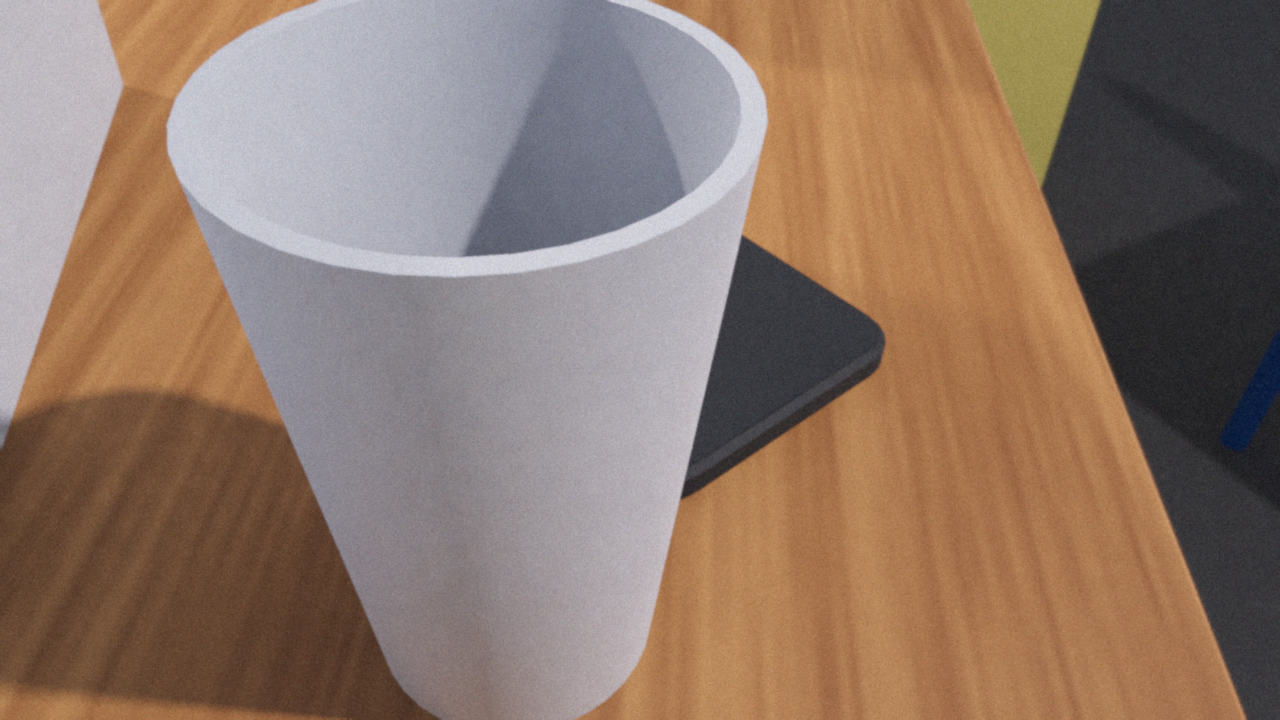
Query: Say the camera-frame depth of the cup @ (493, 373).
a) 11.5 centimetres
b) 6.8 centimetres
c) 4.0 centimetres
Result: a) 11.5 centimetres
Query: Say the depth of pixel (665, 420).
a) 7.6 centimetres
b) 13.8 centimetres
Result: b) 13.8 centimetres
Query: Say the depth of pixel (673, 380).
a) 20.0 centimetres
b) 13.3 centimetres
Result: b) 13.3 centimetres
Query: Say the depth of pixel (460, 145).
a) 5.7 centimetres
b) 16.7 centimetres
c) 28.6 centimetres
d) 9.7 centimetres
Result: b) 16.7 centimetres
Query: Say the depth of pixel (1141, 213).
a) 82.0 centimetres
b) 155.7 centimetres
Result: b) 155.7 centimetres
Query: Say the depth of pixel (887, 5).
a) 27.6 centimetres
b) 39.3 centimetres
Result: b) 39.3 centimetres
